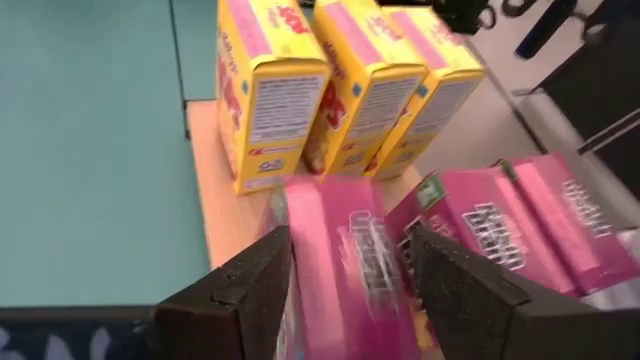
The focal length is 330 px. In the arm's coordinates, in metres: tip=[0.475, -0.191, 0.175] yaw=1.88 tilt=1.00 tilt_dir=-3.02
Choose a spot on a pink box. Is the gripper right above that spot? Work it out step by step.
Pink box: pixel (344, 261)
Spot straight below the gripper: (351, 242)
Gap right in the picture ≈ -0.002 m
Gap up in the picture ≈ -0.007 m
Picture right, in the arm's axes = (cos(yaw), sin(yaw)) = (cos(1.88), sin(1.88)) = (-0.304, 0.953)
Picture up, in the arm's axes = (-sin(yaw), cos(yaw)) = (-0.953, -0.304)
Move = gap right × picture right + gap up × picture up = -0.002 × (-0.304, 0.953) + (-0.007) × (-0.953, -0.304) = (0.007, 0.000) m
Target = tip + move = (0.475, -0.191) + (0.007, 0.000) = (0.482, -0.191) m
Length of the move = √(0.007² + 0.000²) = 0.007 m
Lined up (within 0.02 m)? 0.007 < 0.02, so yes
